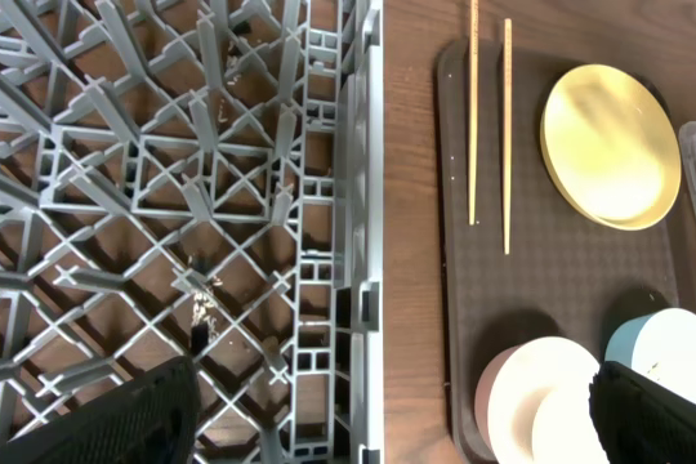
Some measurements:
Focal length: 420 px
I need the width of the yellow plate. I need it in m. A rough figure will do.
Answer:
0.18 meters or so.
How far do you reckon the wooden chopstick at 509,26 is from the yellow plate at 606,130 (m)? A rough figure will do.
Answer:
Looks like 0.16 meters.
